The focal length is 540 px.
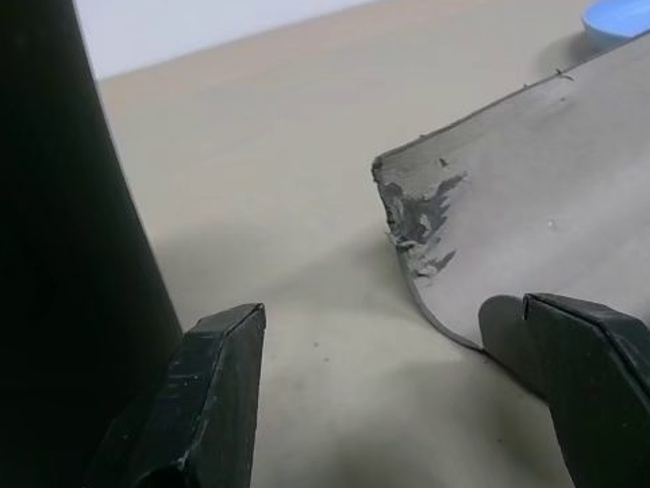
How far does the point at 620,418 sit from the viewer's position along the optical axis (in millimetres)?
69

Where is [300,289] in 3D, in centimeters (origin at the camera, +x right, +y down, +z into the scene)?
(-0.8, 1.6, 18.2)

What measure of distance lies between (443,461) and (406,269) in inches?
2.20

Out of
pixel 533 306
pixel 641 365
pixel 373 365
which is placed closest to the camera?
pixel 641 365

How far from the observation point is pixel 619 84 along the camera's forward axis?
17.8 centimetres

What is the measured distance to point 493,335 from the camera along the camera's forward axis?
0.132 metres

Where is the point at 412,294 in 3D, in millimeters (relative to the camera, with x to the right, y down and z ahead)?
(27, 15, 161)

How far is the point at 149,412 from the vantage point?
6.5cm

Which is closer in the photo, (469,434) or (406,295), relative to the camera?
(469,434)

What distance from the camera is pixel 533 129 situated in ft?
0.533

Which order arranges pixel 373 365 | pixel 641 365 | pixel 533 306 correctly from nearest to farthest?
pixel 641 365, pixel 533 306, pixel 373 365

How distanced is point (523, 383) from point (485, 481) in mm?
29

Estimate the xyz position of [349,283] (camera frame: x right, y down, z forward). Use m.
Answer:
(0.008, 0.013, 0.180)

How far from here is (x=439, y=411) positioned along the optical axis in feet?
0.418

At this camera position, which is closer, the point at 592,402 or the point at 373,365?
the point at 592,402

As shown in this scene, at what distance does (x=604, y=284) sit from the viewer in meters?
0.149

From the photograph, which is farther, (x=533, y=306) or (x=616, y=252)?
(x=616, y=252)

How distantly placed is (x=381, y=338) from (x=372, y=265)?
37 millimetres

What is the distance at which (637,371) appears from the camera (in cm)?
6.8

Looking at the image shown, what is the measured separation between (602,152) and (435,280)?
3.08 inches

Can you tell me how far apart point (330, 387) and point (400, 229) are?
47mm

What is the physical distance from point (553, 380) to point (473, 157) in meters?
0.079

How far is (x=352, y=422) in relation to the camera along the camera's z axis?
0.131 m
